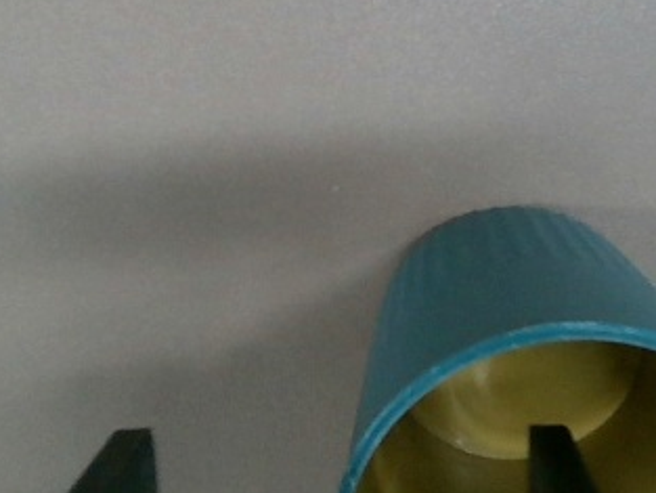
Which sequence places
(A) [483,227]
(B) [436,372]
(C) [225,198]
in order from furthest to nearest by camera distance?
(C) [225,198] → (A) [483,227] → (B) [436,372]

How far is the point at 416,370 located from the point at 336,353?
92 mm

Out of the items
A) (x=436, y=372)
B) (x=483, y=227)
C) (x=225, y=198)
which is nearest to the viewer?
(x=436, y=372)

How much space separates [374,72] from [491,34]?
0.031 meters

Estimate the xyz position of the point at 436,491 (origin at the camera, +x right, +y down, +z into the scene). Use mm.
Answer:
(28, 61, 209)

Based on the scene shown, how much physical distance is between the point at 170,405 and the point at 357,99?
10.1cm

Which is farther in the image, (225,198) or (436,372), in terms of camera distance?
(225,198)

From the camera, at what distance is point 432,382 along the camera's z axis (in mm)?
131

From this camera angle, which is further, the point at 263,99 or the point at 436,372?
the point at 263,99

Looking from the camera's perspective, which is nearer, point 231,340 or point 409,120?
point 409,120

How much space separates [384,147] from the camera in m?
0.211

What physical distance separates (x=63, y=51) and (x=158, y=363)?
88 millimetres

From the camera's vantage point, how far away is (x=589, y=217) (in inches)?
8.24

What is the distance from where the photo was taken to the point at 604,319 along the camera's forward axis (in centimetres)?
13.1

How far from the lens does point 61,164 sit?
22.2 centimetres

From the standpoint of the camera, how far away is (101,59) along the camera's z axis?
0.213 m

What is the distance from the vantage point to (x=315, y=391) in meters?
0.231

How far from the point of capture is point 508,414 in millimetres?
223

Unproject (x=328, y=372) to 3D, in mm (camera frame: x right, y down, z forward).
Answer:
(0, 34, 229)

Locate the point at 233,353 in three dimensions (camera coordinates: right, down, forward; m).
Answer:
(-0.025, 0.029, 0.231)

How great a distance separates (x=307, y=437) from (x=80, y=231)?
0.084 meters

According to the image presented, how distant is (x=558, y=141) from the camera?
20.5 centimetres
